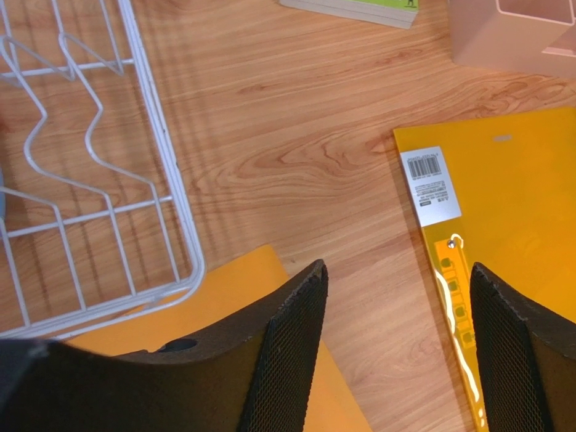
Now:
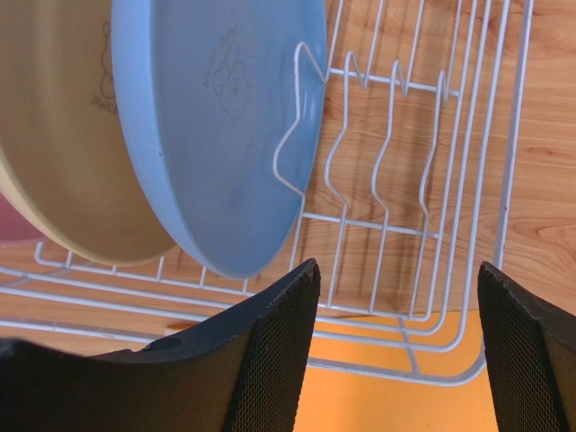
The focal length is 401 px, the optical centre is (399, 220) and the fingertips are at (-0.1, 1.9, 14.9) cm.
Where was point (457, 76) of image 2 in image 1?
[125, 48]
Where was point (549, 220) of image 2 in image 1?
[287, 146]
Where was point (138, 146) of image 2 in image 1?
out of view
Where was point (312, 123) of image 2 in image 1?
out of view
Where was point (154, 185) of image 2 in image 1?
out of view
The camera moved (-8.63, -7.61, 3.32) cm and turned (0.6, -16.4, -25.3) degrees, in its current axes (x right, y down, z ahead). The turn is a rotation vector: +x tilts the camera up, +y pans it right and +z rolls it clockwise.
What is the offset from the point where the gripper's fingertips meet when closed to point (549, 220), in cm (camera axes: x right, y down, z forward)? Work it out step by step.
In image 1: (287, 146)
Lens distortion: small
With the camera's turn undone = (287, 146) rotated by (-0.6, 16.4, 25.3) degrees = (441, 137)
Disparity in x = 441 - 549 = -108 px
Pixels from centre = 441 - 399 = 42 px
Depth = (focal length × move right - pixels from centre × move ahead) / disparity = (401 × (-8.63) - 42 × 3.32) / (-108) = (-3460.63 - 139.44) / (-108) = -3600.07 / (-108) = 33.3 cm
Right of the camera = (x - centre x) × depth / focal length = (549 - 399) × 33.3 / 401 = 12.5 cm
Down from the camera = (y - centre y) × depth / focal length = (220 - 220) × 33.3 / 401 = 0.0 cm
From the fingertips = (right, down, depth) - fingertips = (12.5, 0.0, 33.3) - (-0.1, 1.9, 14.9) = (12.6, -1.9, 18.4) cm
Between the fingers? no
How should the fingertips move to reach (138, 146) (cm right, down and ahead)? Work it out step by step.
In image 1: out of view, so can't triangulate
Estimated depth ≈ 12.8 cm
Right of the camera ≈ -8.5 cm
Down from the camera ≈ -2.4 cm
From the fingertips = (right, down, depth) - fingertips = (-8.5, -2.4, 12.8) - (-0.1, 1.9, 14.9) = (-8.4, -4.3, -2.1) cm
Between the fingers? no
